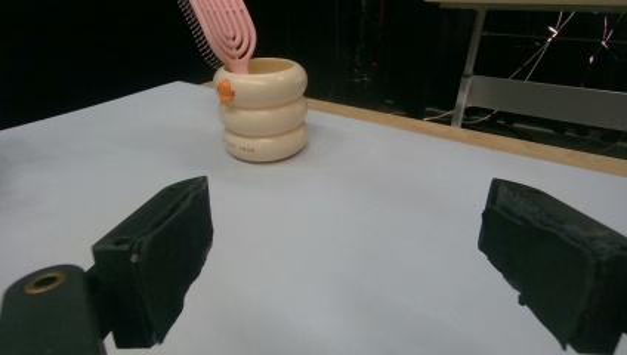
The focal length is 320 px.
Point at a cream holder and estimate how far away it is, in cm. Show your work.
Location: (262, 113)
Endpoints: (219, 109), (306, 109)
Apparent size = 306 - 219 = 87 px
Physical size ≈ 9.5 cm
Distance = focal length · physical size / apparent size = 320 · 9.5 / 87 = 34.9 cm
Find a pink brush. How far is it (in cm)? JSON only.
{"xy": [222, 18], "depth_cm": 33.8}
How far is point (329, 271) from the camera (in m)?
0.231
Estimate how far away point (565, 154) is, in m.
0.416
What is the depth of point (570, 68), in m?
1.462
